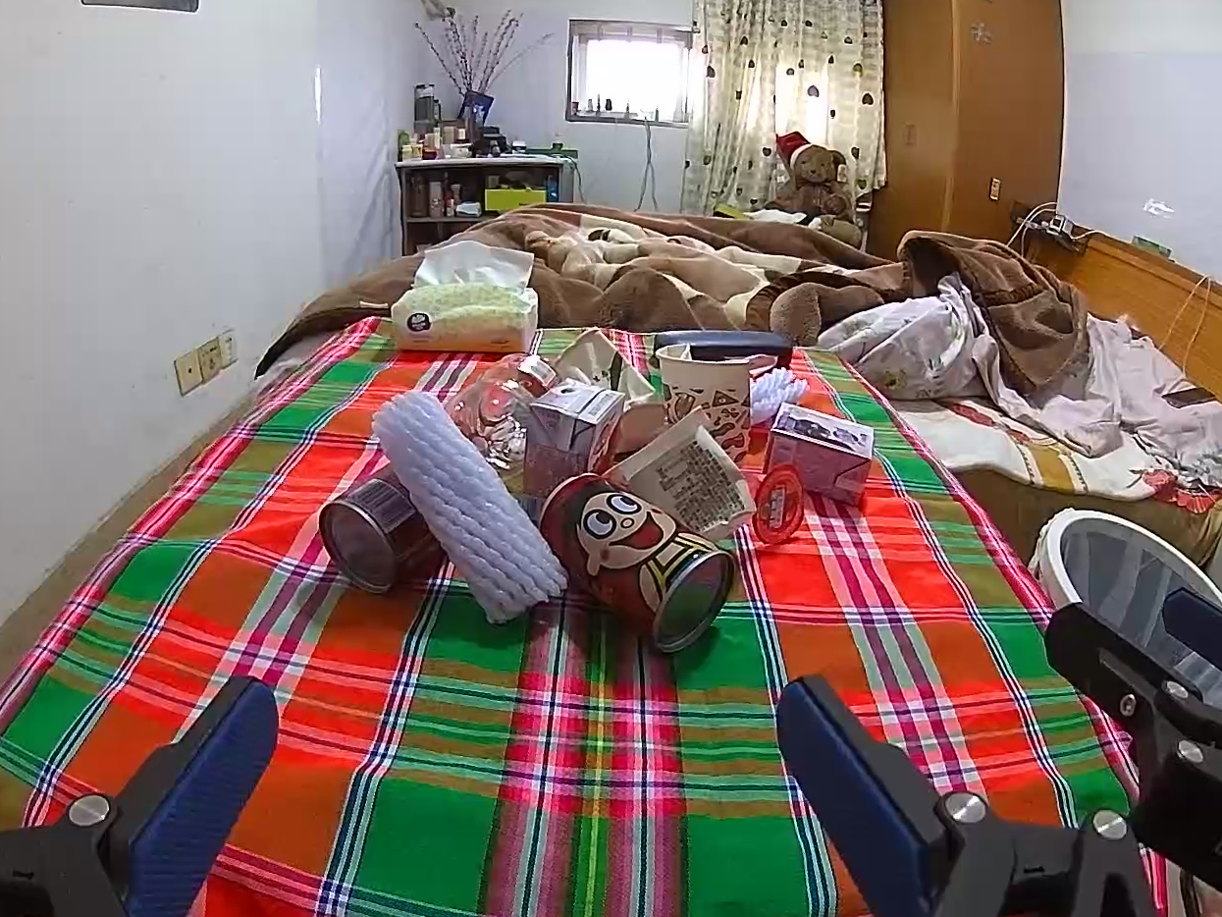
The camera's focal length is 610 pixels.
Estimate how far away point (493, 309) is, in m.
0.561
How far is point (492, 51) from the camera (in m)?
2.225
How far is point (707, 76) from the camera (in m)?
2.102
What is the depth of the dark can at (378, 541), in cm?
28.8
